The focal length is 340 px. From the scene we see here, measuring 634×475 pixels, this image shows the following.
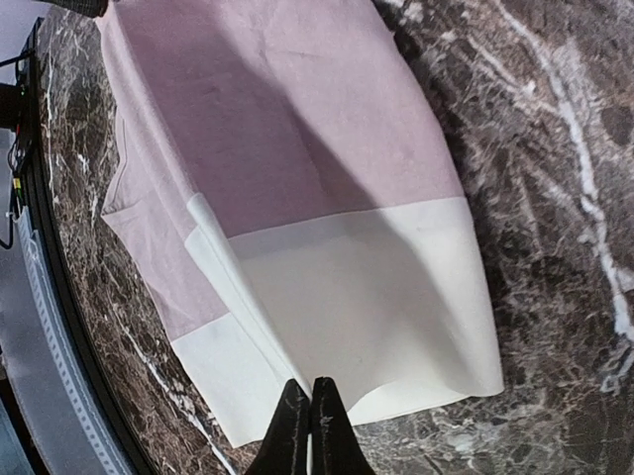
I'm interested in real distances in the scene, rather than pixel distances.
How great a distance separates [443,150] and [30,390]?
0.643 meters

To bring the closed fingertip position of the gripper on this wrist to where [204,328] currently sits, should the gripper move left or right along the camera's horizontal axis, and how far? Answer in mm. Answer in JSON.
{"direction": "left", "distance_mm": 57}

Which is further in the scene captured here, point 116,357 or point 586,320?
point 116,357

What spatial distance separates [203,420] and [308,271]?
0.136 meters

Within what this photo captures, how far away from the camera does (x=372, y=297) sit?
12.7cm

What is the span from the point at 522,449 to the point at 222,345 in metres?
0.157

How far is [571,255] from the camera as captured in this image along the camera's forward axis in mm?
100

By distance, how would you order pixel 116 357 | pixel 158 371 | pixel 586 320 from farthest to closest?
pixel 116 357
pixel 158 371
pixel 586 320

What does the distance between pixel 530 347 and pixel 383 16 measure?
0.152 m

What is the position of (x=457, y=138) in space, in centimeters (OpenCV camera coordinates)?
(5.7, -3.8, 11.8)

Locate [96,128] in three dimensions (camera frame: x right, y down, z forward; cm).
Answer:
(-17.6, -9.1, 23.5)

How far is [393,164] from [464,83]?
45mm

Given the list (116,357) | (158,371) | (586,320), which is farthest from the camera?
(116,357)

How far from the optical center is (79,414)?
0.925 feet

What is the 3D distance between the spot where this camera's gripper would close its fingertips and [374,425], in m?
0.063

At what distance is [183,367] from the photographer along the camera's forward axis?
0.619ft

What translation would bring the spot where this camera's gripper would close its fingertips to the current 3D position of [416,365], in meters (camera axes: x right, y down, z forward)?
(0.042, -0.001, 0.029)

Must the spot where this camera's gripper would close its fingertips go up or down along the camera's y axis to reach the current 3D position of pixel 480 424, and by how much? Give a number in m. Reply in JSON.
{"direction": "down", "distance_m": 0.026}

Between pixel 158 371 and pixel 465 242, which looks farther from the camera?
pixel 158 371

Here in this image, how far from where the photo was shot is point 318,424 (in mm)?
75

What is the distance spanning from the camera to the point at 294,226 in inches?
5.27

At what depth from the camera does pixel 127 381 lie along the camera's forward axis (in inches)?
8.96

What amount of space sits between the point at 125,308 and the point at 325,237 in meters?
0.173

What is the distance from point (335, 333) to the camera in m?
0.124

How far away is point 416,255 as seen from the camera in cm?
12.1

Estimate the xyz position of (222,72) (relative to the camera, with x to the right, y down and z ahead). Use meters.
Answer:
(-0.040, -0.078, 0.144)

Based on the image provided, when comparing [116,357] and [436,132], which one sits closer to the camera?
[436,132]
